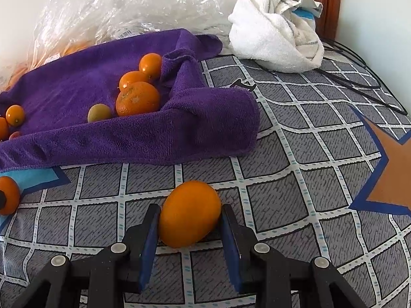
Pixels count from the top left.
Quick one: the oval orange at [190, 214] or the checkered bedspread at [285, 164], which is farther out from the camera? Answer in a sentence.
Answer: Given the checkered bedspread at [285, 164] and the oval orange at [190, 214], the farther one from the lens is the checkered bedspread.
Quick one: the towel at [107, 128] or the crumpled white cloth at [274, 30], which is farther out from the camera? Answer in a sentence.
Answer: Given the crumpled white cloth at [274, 30] and the towel at [107, 128], the farther one from the lens is the crumpled white cloth.
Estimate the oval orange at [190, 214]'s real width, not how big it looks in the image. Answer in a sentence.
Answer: The oval orange at [190, 214] measures 41 mm across.
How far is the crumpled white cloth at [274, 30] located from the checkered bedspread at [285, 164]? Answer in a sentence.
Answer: The distance of the crumpled white cloth at [274, 30] from the checkered bedspread at [285, 164] is about 158 mm.
